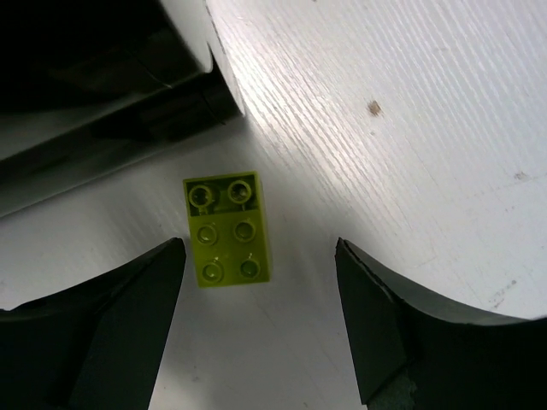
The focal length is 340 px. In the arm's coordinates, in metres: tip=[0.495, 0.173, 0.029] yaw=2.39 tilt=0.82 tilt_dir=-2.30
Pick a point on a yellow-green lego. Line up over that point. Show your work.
Yellow-green lego: pixel (229, 229)
Spot straight below the gripper: (259, 247)
Gap right in the image ≈ -0.012 m
Gap up in the image ≈ 0.010 m
Image right, in the arm's axes = (cos(yaw), sin(yaw)) = (cos(2.39), sin(2.39)) = (-0.731, 0.683)
Image up, in the arm's axes = (-sin(yaw), cos(yaw)) = (-0.683, -0.731)
Move = gap right × image right + gap up × image up = -0.012 × (-0.731, 0.683) + 0.010 × (-0.683, -0.731) = (0.002, -0.016) m
Target = tip + move = (0.495, 0.173) + (0.002, -0.016) = (0.497, 0.157) m
Distance to move = √(0.002² + (-0.016)²) = 0.016 m
Lined up before the move (within 0.02 m)? 0.016 < 0.02, so yes
